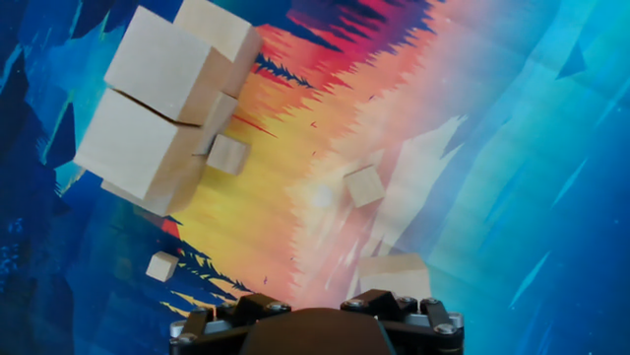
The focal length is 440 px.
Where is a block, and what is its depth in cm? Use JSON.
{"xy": [169, 69], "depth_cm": 31.5}
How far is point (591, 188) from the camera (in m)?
0.424
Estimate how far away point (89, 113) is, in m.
0.442
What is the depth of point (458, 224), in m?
0.433
